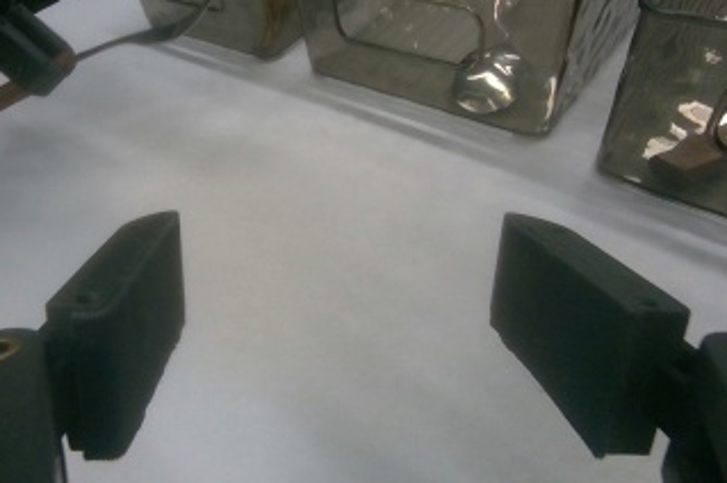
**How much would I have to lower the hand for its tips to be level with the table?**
85 mm

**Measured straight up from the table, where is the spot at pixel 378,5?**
54 mm

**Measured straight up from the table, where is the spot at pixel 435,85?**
18 mm

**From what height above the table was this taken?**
172 mm

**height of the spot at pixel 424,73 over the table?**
23 mm

